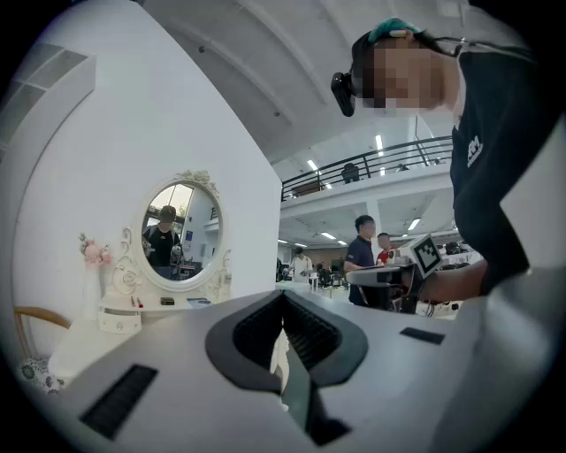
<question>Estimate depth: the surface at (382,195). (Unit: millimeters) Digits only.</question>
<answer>2421</answer>
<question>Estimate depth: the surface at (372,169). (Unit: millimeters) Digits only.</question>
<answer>2993</answer>
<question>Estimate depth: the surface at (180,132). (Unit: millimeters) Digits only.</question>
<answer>655</answer>
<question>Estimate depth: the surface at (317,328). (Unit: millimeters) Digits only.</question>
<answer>63</answer>
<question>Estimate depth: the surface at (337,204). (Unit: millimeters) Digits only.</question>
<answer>2967</answer>
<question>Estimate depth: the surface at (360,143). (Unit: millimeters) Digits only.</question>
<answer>4004</answer>
